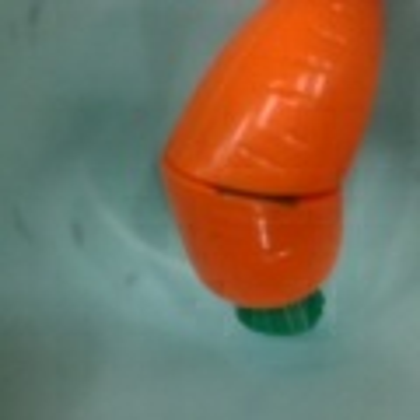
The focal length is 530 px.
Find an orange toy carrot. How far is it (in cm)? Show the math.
Pixel: (257, 166)
Edges: (177, 132), (345, 171)
Span in the image = √((345 − 177)² + (171 − 132)²) = 172 px
True span ≈ 3.1 cm
Distance from the camera = focal length × true span ÷ span in the image = 530 × 3.1 ÷ 172 = 9.6 cm
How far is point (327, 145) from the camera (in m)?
0.093
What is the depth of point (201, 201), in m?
0.096
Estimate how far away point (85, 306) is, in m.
0.124
